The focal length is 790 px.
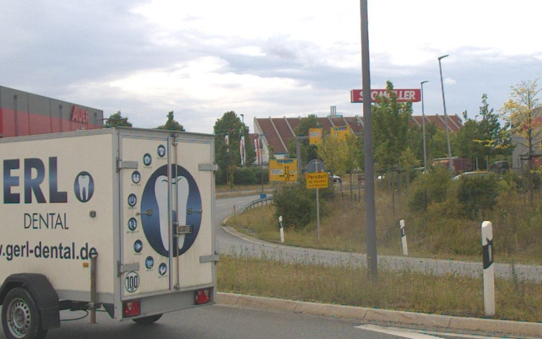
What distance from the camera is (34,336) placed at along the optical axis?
7.87 meters

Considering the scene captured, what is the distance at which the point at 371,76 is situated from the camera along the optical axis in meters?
11.9

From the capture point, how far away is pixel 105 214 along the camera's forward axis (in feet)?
25.1

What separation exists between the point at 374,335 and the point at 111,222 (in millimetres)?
2878

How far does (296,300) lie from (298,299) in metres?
0.25

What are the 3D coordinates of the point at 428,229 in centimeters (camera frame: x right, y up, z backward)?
(575, -209, -2864)

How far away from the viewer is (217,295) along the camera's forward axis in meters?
8.25

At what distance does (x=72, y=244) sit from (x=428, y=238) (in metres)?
21.2

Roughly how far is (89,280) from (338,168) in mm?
49235

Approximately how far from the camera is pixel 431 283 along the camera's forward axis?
1157 centimetres

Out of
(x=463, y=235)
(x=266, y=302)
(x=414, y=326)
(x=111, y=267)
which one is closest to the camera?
(x=111, y=267)

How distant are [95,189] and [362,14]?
18.6ft

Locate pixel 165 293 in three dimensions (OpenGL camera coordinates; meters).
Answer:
(-1.01, -1.13, -7.57)

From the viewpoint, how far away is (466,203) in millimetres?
28428

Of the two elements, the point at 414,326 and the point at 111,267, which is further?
the point at 414,326

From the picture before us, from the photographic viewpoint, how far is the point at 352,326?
8767mm

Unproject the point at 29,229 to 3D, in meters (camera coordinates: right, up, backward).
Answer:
(-2.51, -0.60, -8.30)

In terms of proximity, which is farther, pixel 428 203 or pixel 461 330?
pixel 428 203

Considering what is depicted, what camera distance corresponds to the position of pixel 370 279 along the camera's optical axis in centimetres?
1176

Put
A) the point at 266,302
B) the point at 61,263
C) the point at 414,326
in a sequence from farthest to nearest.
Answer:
the point at 266,302, the point at 414,326, the point at 61,263

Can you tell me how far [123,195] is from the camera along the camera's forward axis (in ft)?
24.5

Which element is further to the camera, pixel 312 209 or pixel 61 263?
pixel 312 209

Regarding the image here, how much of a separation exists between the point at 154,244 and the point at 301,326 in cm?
222
